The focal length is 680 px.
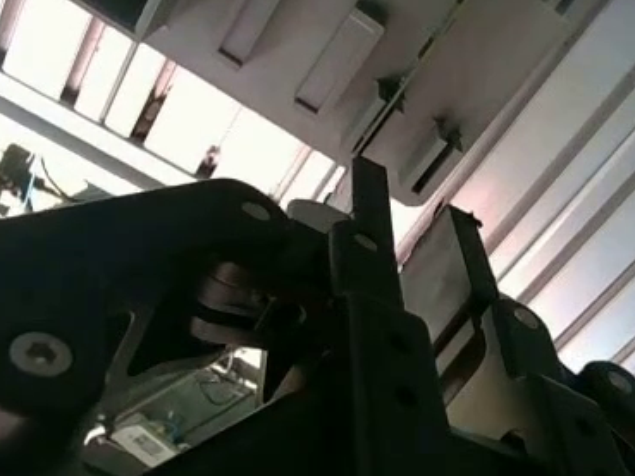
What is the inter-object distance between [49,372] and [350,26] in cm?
27.3

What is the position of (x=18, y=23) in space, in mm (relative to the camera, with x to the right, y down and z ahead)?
(-150, -108, 353)

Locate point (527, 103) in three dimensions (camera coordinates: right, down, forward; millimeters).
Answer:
(108, -69, 345)

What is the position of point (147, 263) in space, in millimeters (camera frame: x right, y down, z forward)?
(-23, 4, 94)

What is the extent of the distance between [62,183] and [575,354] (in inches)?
44.79

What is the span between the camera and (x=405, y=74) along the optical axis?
0.335 m

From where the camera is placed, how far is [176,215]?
0.106 metres

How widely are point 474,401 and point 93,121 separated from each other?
0.312 meters

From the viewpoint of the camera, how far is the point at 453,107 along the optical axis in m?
0.342

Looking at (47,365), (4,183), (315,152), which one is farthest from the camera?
(4,183)

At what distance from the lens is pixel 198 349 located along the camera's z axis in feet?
0.355

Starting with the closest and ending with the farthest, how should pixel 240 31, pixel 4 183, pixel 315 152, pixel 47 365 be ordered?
pixel 47 365
pixel 240 31
pixel 315 152
pixel 4 183

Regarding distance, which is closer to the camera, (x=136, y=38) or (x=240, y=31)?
(x=136, y=38)

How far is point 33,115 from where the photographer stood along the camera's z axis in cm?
38.0

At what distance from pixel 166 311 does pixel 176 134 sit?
0.924 ft

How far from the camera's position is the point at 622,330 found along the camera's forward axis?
0.410 meters

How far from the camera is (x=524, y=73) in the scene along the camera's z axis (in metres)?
0.330

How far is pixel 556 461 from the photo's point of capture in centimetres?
8.5

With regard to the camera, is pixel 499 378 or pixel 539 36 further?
pixel 539 36

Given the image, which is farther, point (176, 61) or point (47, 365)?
point (176, 61)

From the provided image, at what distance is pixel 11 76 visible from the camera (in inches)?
14.45

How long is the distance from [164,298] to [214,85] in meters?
0.263

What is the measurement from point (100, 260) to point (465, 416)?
65mm
